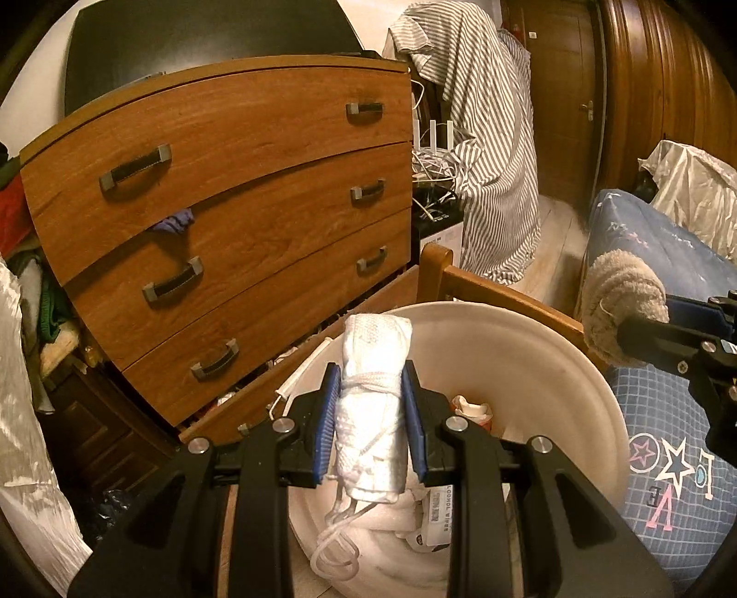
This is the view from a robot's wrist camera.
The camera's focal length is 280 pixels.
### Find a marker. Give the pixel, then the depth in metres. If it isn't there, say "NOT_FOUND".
NOT_FOUND

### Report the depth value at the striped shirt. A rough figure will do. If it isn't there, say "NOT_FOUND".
0.94 metres.

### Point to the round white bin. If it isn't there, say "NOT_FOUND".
(x=553, y=368)

